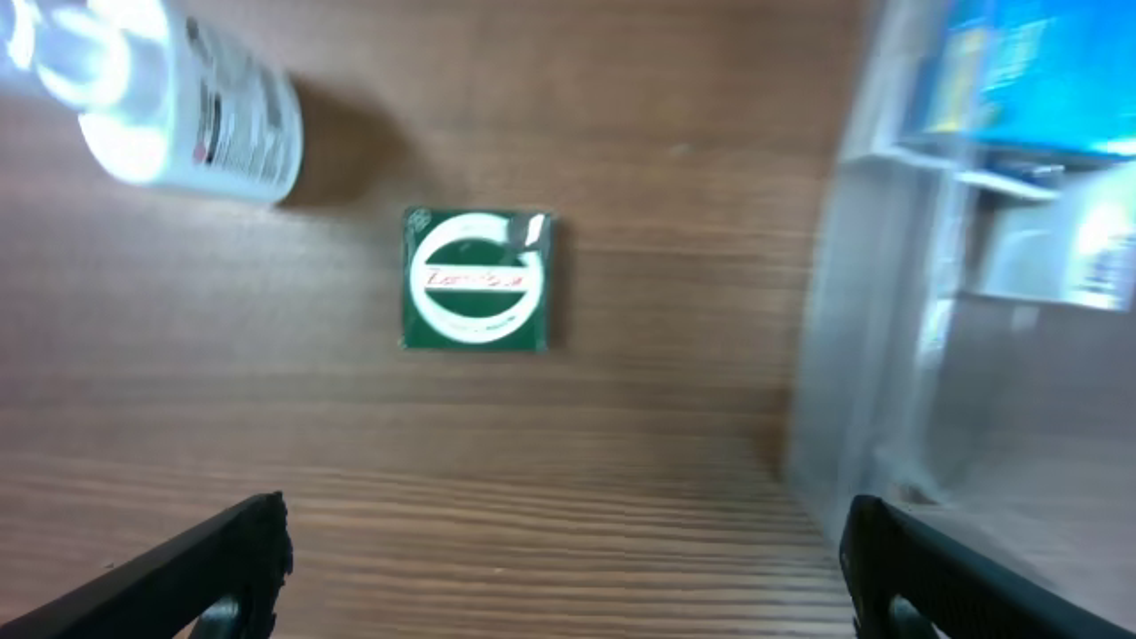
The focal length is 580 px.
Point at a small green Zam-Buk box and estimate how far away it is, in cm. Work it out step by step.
Pixel: (474, 251)
Endpoints: (404, 277), (549, 282)
Apparent size = √((549 − 404)² + (282 − 277)²) = 145 px
Physical size ≈ 6.3 cm
Depth = focal length × physical size / apparent size = 580 × 6.3 / 145 = 25.2 cm
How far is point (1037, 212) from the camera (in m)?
0.26
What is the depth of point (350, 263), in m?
0.27
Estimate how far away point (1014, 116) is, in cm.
20.6
